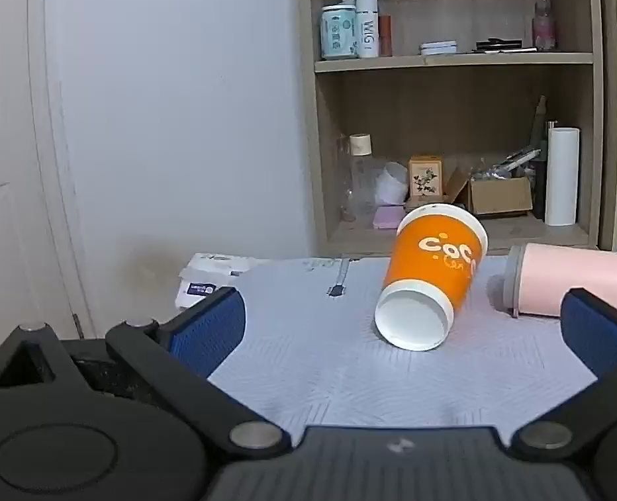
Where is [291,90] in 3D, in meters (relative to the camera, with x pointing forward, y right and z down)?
(1.116, -0.046, -0.372)

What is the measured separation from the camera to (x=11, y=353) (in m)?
0.087

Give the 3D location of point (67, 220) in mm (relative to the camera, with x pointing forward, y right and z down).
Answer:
(1339, -720, -64)

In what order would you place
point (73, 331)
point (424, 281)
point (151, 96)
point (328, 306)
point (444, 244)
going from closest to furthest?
point (424, 281), point (444, 244), point (328, 306), point (151, 96), point (73, 331)

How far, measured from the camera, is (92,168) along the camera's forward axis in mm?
1318

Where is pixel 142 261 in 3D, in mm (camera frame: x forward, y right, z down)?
(1392, -487, 42)

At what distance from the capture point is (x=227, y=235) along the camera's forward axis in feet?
4.251

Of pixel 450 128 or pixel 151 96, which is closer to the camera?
pixel 450 128

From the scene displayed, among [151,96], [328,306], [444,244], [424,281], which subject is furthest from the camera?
[151,96]

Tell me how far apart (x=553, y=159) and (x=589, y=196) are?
9.3 cm

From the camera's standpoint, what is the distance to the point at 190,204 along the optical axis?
1.289 metres

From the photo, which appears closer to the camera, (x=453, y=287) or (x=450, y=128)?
(x=453, y=287)

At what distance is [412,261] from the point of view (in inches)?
15.12

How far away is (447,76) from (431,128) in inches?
4.61

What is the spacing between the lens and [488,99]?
94.5 cm

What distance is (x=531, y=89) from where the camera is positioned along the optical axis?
912 millimetres

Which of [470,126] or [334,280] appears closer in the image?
[334,280]

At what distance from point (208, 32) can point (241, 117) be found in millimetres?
228

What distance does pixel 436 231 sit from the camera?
1.367 ft

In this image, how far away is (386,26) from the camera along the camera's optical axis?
2.551 feet

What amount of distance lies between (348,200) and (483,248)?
52.9cm

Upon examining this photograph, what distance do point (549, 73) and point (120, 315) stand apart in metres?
1.376

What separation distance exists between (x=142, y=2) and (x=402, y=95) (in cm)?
72.6
